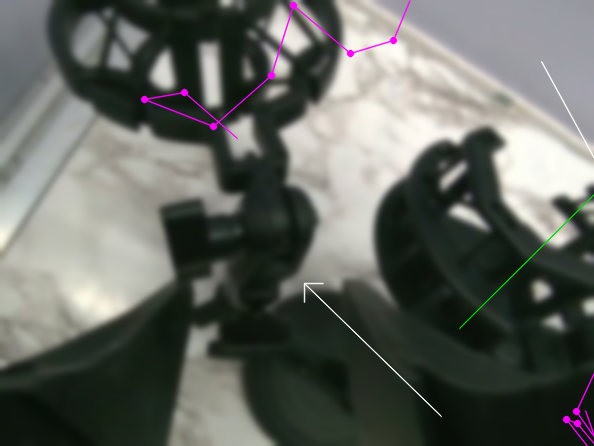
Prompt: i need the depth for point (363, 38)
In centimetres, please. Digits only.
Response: 38.3

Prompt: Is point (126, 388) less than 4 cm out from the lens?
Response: Nope.

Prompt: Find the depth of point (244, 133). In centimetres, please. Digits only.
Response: 32.4

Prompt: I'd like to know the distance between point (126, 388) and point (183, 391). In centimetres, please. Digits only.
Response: 19.9

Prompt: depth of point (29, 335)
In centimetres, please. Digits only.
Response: 24.8

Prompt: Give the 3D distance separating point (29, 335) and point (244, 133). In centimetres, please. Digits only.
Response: 19.2

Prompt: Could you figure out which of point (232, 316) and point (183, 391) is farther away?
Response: point (183, 391)

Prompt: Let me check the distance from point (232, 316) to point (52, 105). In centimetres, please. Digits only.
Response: 21.1

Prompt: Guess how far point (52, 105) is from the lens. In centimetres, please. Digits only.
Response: 30.4

